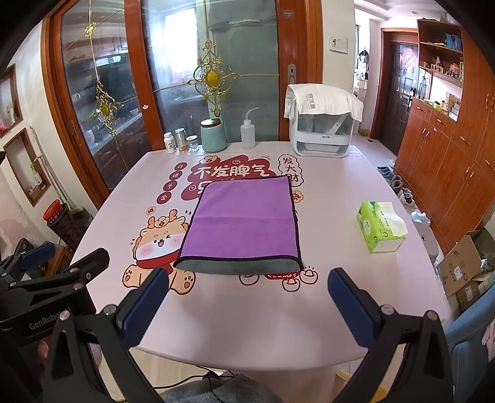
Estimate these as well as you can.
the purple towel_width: 29.5 centimeters
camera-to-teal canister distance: 77.9 centimeters
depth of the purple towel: 49.7 centimeters
